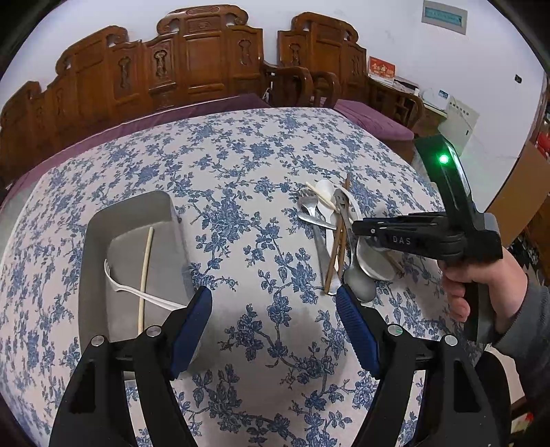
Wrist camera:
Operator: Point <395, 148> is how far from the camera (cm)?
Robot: 96.3 cm.
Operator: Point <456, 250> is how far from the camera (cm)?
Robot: 12.5 cm.
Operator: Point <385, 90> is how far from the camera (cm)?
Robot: 105.6 cm.
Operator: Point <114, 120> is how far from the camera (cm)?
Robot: 81.6 cm.
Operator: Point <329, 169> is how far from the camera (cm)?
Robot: 38.4 cm.
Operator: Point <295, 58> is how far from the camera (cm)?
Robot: 99.3 cm.
